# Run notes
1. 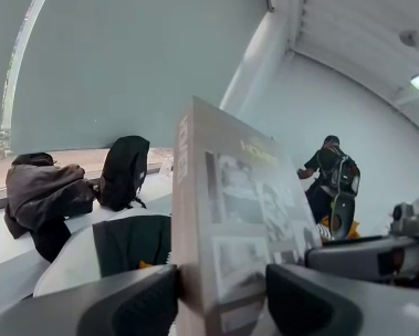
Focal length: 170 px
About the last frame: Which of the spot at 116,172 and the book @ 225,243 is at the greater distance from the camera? the spot at 116,172
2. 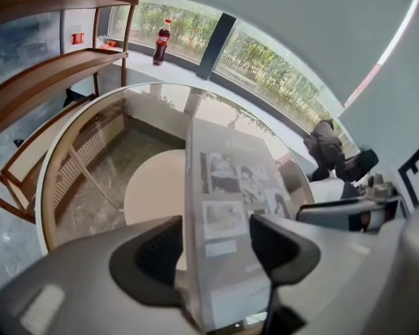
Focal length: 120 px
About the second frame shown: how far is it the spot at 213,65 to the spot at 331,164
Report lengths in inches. around 37.7 in
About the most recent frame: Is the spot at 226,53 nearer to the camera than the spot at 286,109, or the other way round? the spot at 226,53
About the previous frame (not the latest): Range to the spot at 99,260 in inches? around 21.6 in
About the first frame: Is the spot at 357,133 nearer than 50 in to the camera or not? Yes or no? no
